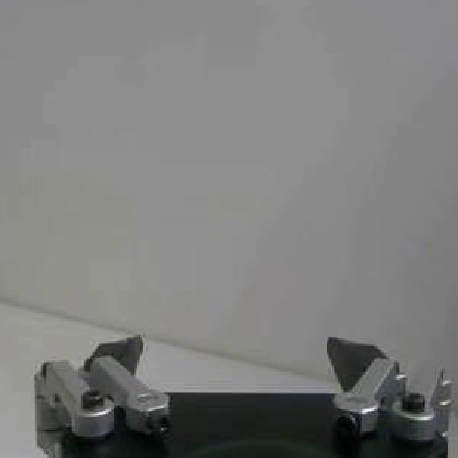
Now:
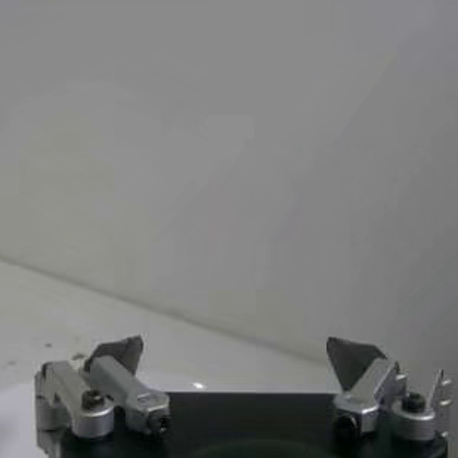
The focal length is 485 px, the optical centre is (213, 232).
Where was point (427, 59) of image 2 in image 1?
[433, 97]
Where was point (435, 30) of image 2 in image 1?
[436, 70]
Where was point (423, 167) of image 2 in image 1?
[441, 195]
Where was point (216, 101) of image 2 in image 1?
[241, 153]
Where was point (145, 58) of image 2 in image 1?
[173, 122]
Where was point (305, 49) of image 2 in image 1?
[318, 99]
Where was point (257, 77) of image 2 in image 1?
[277, 129]
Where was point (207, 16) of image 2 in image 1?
[226, 80]
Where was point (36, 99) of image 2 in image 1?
[78, 168]
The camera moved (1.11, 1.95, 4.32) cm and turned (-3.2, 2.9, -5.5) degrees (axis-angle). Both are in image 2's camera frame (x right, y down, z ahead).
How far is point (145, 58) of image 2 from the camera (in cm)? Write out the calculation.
Same point in image 1: (173, 122)
Lens distortion: small
With the camera's turn undone = (173, 122) rotated by (3.2, -2.9, 5.5) degrees = (160, 88)
Shift in y = 88 - 58 = 30 px
Pixels from centre = 88 - 232 = -144 px
Depth = (focal length * move down - pixels from centre * move ahead) / shift = (485 * 1.95 - (-144) * 4.32) / 30 = (945.75 - (-622.08)) / 30 = 1567.83 / 30 = 52.3 cm
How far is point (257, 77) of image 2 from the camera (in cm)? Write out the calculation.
Same point in image 1: (277, 129)
Lens distortion: small
With the camera's turn undone = (277, 129) rotated by (3.2, -2.9, 5.5) degrees = (264, 107)
Shift in y = 107 - 77 = 30 px
Pixels from centre = 107 - 232 = -125 px
Depth = (focal length * move down - pixels from centre * move ahead) / shift = (485 * 1.95 - (-125) * 4.32) / 30 = (945.75 - (-540)) / 30 = 1485.75 / 30 = 49.5 cm
